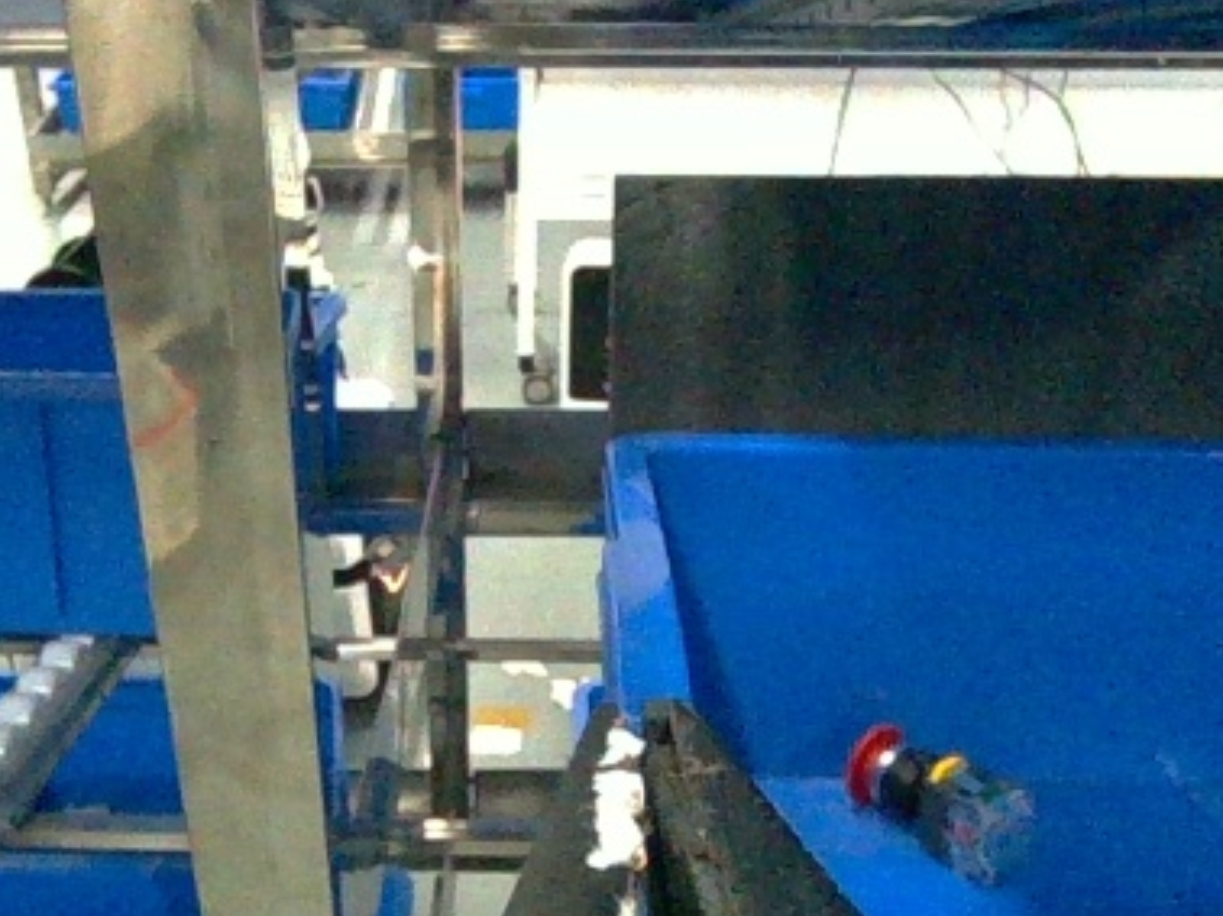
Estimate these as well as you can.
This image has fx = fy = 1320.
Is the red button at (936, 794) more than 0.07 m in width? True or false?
false
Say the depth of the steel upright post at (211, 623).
Approximately 11.8 in.
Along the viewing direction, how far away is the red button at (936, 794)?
The camera is 21.3 in from the red button at (936, 794).
